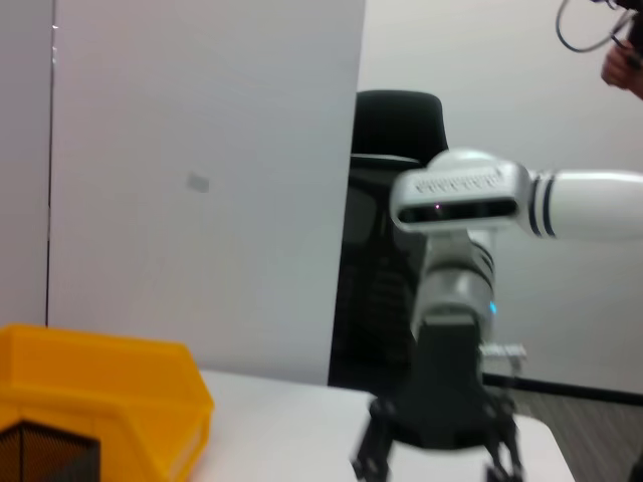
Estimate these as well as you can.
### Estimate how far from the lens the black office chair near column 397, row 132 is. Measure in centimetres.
170.7

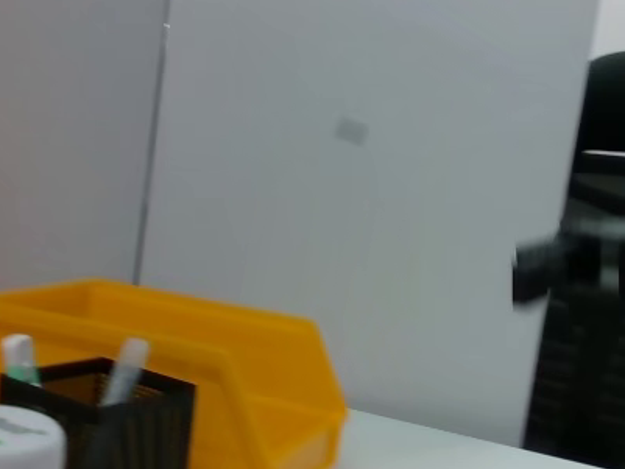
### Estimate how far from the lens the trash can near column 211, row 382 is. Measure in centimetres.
52.9

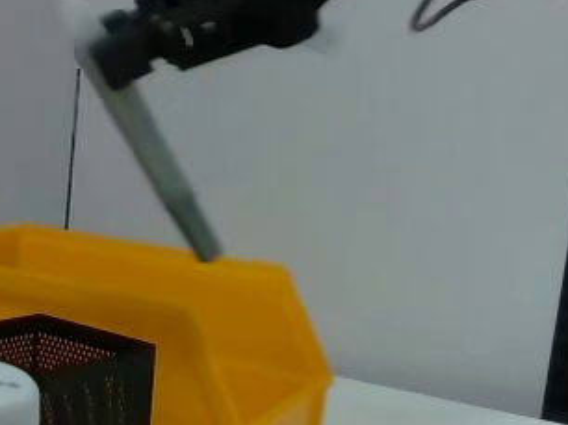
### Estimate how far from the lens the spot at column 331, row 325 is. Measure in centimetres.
91.2

